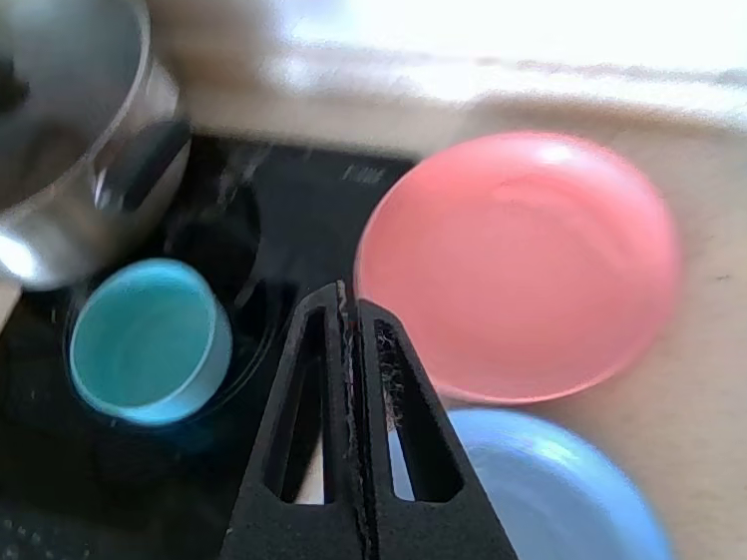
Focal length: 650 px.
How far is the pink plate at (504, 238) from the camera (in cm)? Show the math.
Real span: about 19.5 cm
Edges: (435, 155), (615, 372)
Apparent span = sqrt((615 - 435)^2 + (372 - 155)^2) = 282 px
Depth = focal length * real span / apparent span = 650 * 19.5 / 282 = 44.9 cm
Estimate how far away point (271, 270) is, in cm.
49.5
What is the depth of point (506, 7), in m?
0.417
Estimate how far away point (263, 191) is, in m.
0.523
